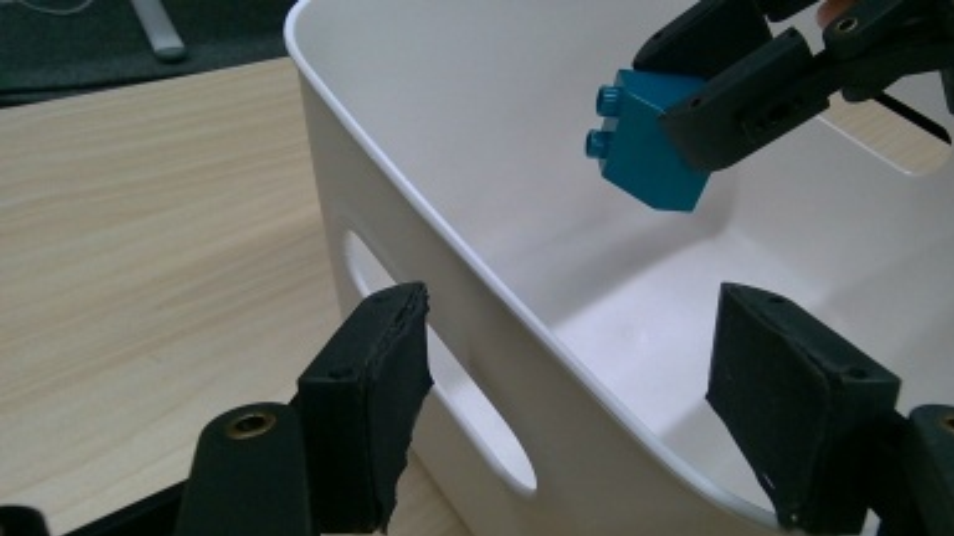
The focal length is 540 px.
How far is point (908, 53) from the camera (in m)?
0.12
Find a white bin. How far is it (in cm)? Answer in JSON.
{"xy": [604, 495], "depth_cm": 9.8}
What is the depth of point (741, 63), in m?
0.14
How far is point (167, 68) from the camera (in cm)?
135.3
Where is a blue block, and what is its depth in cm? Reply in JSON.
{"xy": [644, 167], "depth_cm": 17.0}
